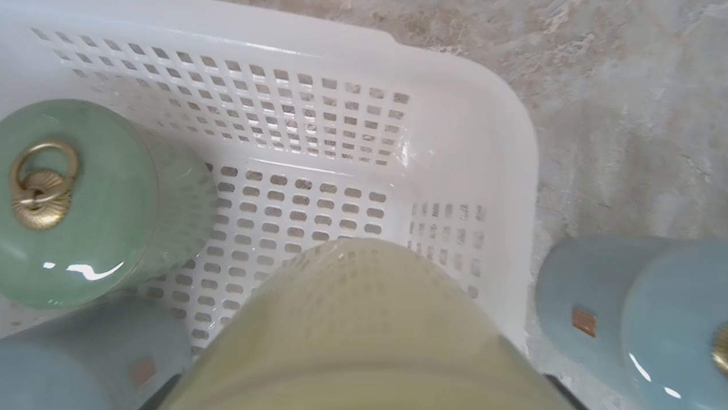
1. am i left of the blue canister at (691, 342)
yes
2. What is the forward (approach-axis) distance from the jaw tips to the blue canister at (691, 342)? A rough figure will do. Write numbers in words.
five centimetres
